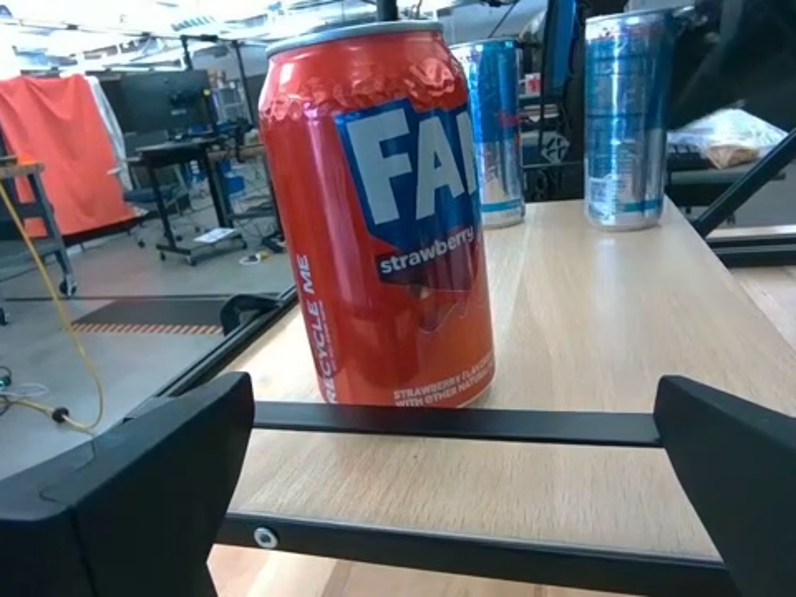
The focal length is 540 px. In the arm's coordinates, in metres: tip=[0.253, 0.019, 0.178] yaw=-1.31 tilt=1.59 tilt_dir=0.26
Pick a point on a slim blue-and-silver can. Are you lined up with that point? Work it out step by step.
Slim blue-and-silver can: pixel (629, 38)
Where the gripper would land, going straight down: (475, 581)
Gap right in the picture ≈ 0.139 m
Gap up in the picture ≈ 0.277 m
Picture right, in the arm's axes = (cos(yaw), sin(yaw)) = (cos(-1.31), sin(-1.31)) = (0.258, -0.966)
Picture up, in the arm's axes = (-sin(yaw), cos(yaw)) = (0.966, 0.258)
Move = gap right × picture right + gap up × picture up = 0.139 × (0.258, -0.966) + 0.277 × (0.966, 0.258) = (0.303, -0.063) m
Target = tip + move = (0.253, 0.019) + (0.303, -0.063) = (0.556, -0.044) m
Distance to move = √(0.303² + (-0.063)²) = 0.309 m
Lined up (within 0.02 m)? 0.309 ≥ 0.02, so no
